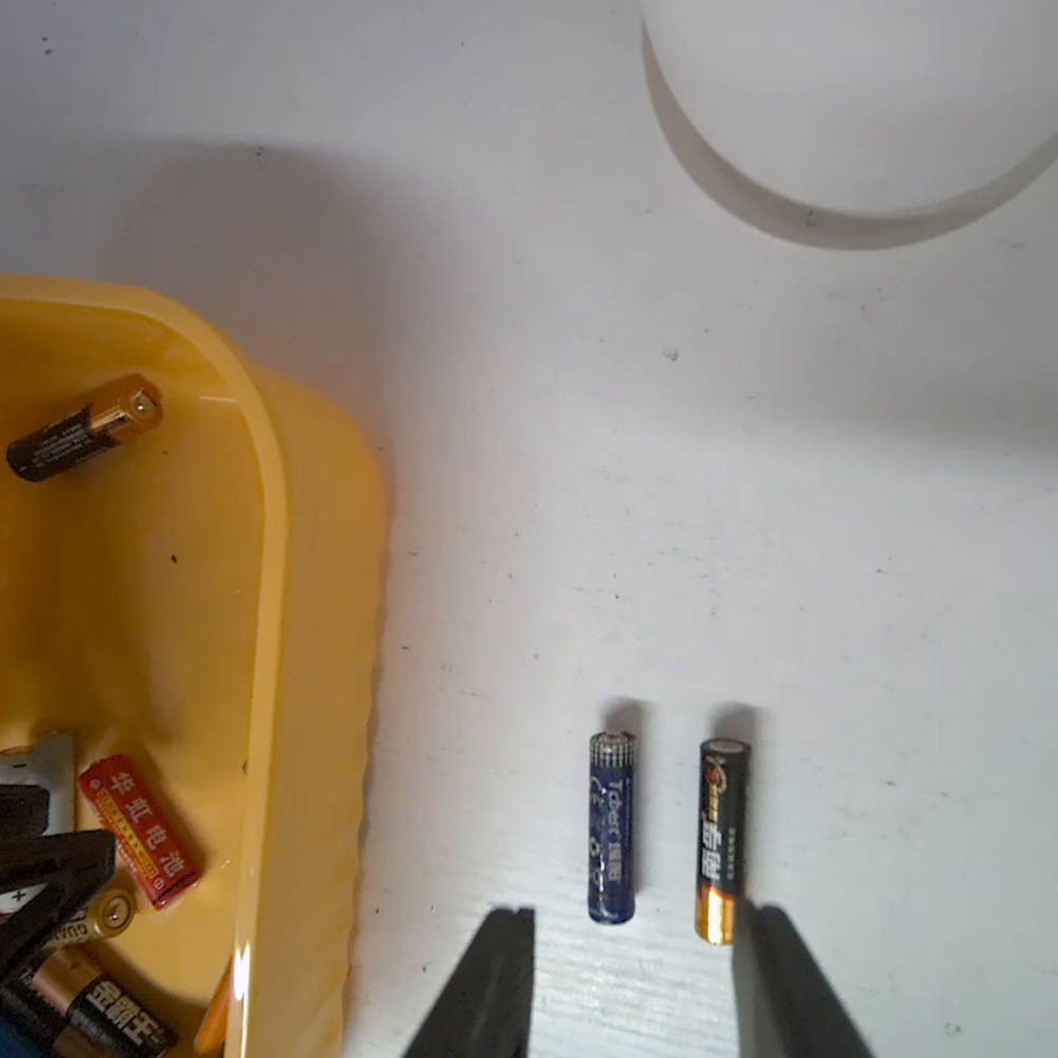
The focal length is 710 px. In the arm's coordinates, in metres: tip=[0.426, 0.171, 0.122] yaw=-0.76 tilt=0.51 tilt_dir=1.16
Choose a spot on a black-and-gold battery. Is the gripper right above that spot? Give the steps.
Black-and-gold battery: at (720, 839)
Going straight down, the gripper lands at: (695, 744)
Gap right in the picture ≈ 0.007 m
Gap up in the picture ≈ -0.022 m
Picture right, in the arm's axes = (cos(yaw), sin(yaw)) = (cos(-0.76), sin(-0.76)) = (0.725, -0.689)
Picture up, in the arm's axes = (-sin(yaw), cos(yaw)) = (0.689, 0.725)
Move = gap right * picture right + gap up * picture up = 0.007 * (0.725, -0.689) + (-0.022) * (0.689, 0.725) = (-0.010, -0.021) m
Target = tip + move = (0.426, 0.171) + (-0.010, -0.021) = (0.416, 0.150) m
Length of the move = sqrt((-0.010)^2 + (-0.021)^2) = 0.023 m
Lined up (within 0.02 m)? 0.023 >= 0.02, so no
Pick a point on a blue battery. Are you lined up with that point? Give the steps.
Blue battery: at (612, 832)
Going straight down, the gripper lands at: (695, 744)
Gap right in the picture ≈ -0.023 m
Gap up in the picture ≈ -0.023 m
Picture right, in the arm's axes = (cos(yaw), sin(yaw)) = (cos(-0.76), sin(-0.76)) = (0.725, -0.689)
Picture up, in the arm's axes = (-sin(yaw), cos(yaw)) = (0.689, 0.725)
Move = gap right * picture right + gap up * picture up = -0.023 * (0.725, -0.689) + (-0.023) * (0.689, 0.725) = (-0.033, -0.001) m
Target = tip + move = (0.426, 0.171) + (-0.033, -0.001) = (0.393, 0.170) m
Length of the move = sqrt((-0.033)^2 + (-0.001)^2) = 0.033 m
Lined up (within 0.02 m)? 0.033 >= 0.02, so no
